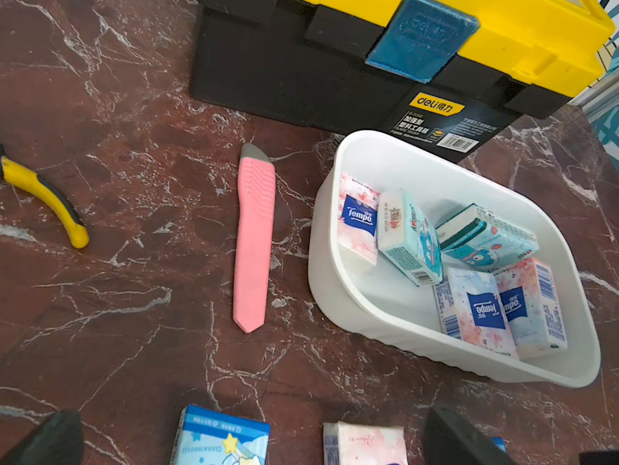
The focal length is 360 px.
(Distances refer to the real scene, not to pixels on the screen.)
**Question:** Compute the norm of the vector from the point at <128, 202> to the point at <86, 276>.
**Answer:** 6.3 centimetres

**Question:** Is the point at <86, 276> more distant from the camera than 31 centimetres?
**Answer:** no

**Question:** Which is closest to the camera between the point at <545, 198> and the point at <128, 202>?
**Answer:** the point at <128, 202>

**Question:** I'd like the distance from the camera to the point at <343, 449>.
**Answer:** 24.0 centimetres

**Question:** How far from the camera would you say the point at <110, 116> is?
**Answer:** 28.9 centimetres

**Question:** Straight-line distance, the point at <74, 36> to the point at <239, 32>?
**Answer:** 16.9 centimetres

**Question:** Determine the distance from the point at <545, 198> to the point at <343, 449>.
**Answer:** 45.4 centimetres

**Question:** depth of the point at <239, 32>
**Answer:** 27.6 centimetres

